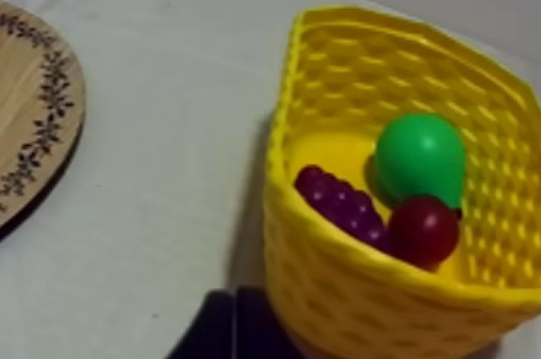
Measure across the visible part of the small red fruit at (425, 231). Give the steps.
Actual size ≈ 4.7 cm
Opposite edges: (391, 214), (456, 247)
Size in the image = √((456 - 391)² + (247 - 214)²) = 73 px
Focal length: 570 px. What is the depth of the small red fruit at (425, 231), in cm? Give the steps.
Distance from the camera = focal length × actual size / size in the image = 570 × 4.7 / 73 = 36.7 cm
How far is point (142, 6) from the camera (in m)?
0.499
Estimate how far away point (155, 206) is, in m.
0.344
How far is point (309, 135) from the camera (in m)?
0.413
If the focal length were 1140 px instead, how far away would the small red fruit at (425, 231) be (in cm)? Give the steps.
Distance from the camera = focal length × actual size / size in the image = 1140 × 4.7 / 73 = 73.4 cm
